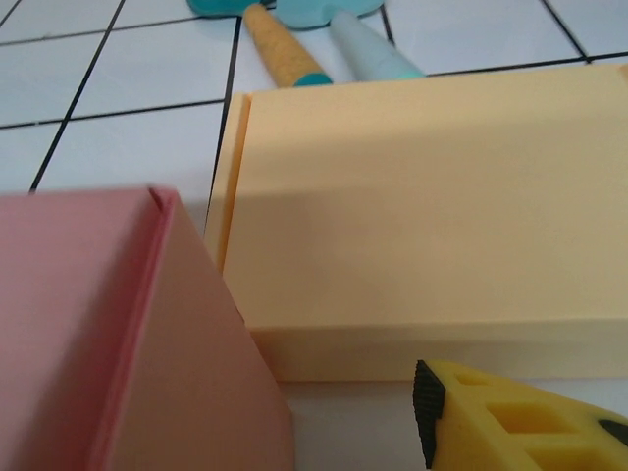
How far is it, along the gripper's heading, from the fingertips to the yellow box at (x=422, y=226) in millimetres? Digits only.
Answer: 34
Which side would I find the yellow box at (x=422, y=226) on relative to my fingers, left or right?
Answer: right
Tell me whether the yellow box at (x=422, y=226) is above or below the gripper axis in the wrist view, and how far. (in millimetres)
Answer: 26 up
